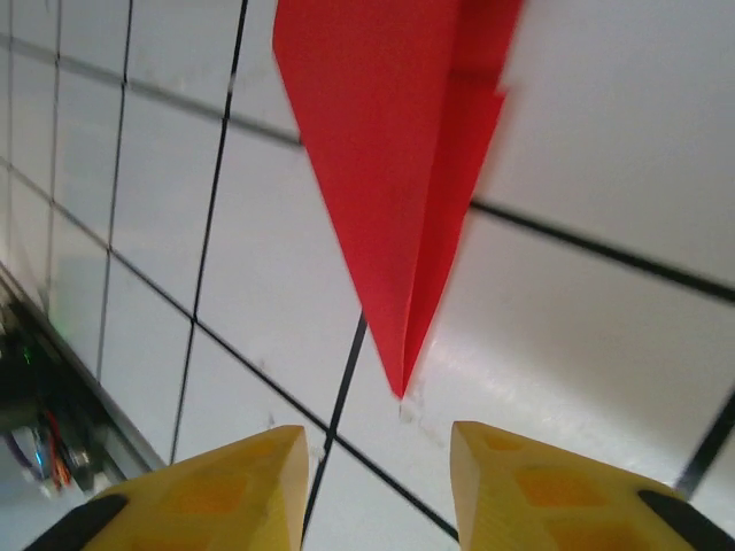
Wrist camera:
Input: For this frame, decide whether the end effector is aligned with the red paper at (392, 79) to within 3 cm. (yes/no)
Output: No
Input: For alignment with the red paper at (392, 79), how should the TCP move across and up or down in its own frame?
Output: It's 6 mm to the right and 65 mm up.
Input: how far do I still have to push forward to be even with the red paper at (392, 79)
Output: Still 90 mm.
